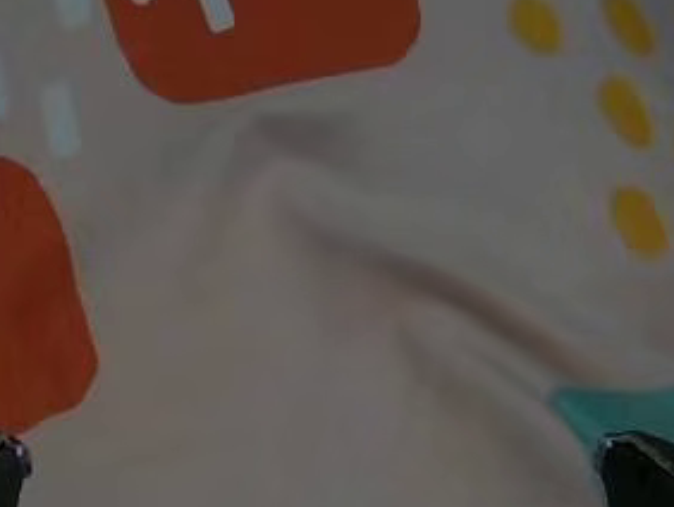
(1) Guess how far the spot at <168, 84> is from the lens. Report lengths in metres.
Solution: Approximately 0.202 metres
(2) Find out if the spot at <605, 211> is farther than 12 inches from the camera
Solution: No
